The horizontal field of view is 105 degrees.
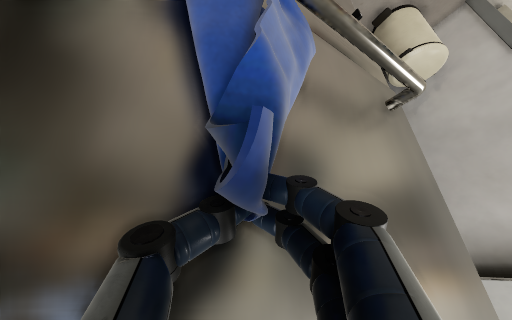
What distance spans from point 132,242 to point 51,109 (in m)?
0.098

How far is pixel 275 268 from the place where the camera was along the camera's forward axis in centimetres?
14.0

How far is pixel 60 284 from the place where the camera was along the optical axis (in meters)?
0.086

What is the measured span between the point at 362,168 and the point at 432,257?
0.150 m

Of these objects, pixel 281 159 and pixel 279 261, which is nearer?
pixel 279 261

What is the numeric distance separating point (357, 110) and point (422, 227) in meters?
0.198

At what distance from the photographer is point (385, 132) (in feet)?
1.169

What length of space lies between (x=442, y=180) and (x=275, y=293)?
1.235m

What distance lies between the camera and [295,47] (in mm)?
221

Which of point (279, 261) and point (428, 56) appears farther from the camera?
point (428, 56)

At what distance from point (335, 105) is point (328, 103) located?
1.7 centimetres

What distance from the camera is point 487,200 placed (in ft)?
2.719

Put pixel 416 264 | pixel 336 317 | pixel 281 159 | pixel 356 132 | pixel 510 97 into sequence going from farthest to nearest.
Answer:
pixel 510 97 > pixel 356 132 > pixel 416 264 > pixel 281 159 > pixel 336 317

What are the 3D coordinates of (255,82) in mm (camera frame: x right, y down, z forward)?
(0, -51, 129)

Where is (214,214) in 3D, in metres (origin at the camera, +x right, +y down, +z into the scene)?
(-0.020, 0.026, 0.094)

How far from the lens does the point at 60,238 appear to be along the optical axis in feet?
0.300

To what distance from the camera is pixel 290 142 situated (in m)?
0.206

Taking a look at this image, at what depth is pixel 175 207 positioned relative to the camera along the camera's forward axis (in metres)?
0.123

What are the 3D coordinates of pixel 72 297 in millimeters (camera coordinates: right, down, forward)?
(-80, 60, 86)

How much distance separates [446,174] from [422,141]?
0.212m

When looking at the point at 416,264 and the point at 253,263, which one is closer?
the point at 253,263

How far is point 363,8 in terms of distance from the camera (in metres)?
1.090

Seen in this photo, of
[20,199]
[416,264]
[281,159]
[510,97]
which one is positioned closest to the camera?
[20,199]
